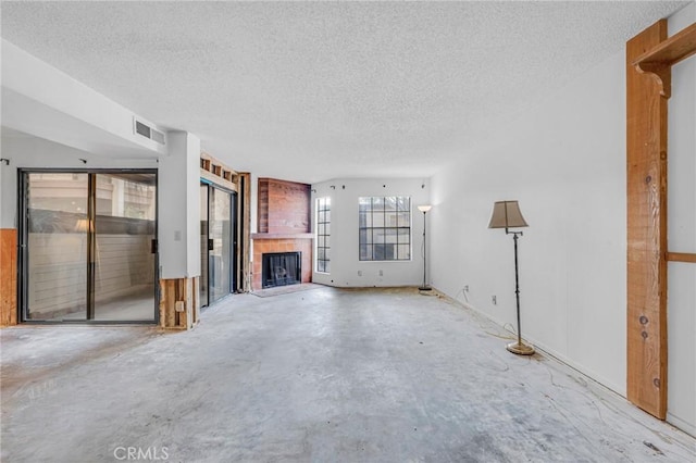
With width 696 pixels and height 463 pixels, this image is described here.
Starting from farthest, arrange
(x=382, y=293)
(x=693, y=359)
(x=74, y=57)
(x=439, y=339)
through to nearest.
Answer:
(x=382, y=293), (x=439, y=339), (x=74, y=57), (x=693, y=359)

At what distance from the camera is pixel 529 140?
10.4 feet

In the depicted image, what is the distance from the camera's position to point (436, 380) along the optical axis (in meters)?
2.41

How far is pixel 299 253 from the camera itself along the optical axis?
704cm

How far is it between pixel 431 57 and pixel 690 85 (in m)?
1.58

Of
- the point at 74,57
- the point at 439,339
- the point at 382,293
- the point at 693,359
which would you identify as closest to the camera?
the point at 693,359

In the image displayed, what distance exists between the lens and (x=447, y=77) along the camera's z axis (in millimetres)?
2432

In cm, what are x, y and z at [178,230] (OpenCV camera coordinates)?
(-222, -1, 371)

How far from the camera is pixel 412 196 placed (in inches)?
263

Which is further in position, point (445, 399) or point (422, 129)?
point (422, 129)

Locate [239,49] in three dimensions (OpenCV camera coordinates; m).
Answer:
(-0.78, -1.32, 2.05)

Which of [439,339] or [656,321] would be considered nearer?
[656,321]

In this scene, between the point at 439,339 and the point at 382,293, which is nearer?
the point at 439,339

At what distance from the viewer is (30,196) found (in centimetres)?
392

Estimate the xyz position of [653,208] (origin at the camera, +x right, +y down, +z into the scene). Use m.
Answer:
(2.02, -0.15, 1.87)

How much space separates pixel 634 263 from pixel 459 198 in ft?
10.2

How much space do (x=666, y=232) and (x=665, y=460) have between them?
4.33ft

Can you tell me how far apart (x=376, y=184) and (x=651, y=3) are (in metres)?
5.16

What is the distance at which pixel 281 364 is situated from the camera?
2717mm

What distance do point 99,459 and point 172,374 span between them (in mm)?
983

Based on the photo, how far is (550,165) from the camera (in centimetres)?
285

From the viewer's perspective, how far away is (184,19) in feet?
5.78

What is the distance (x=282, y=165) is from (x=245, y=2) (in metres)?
3.91
